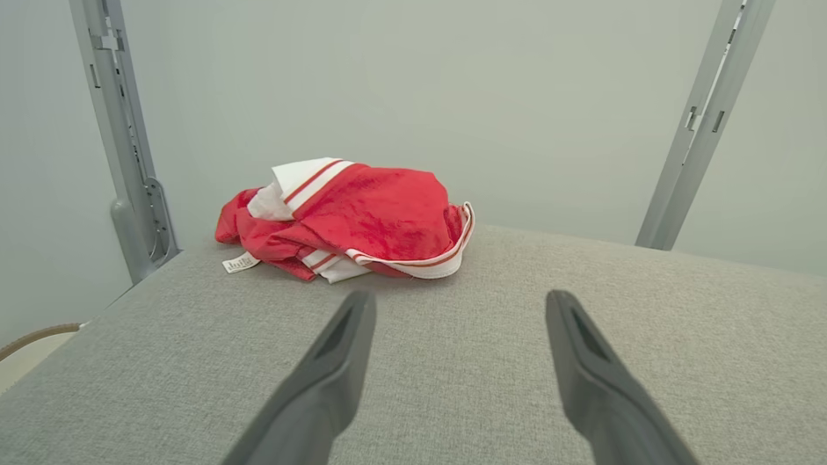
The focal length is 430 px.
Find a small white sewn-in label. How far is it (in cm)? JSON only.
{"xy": [243, 262], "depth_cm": 39.0}
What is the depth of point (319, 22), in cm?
68.3
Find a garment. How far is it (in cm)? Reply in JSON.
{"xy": [349, 218], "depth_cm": 36.2}
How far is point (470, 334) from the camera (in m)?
0.324
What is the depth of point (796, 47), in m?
0.636
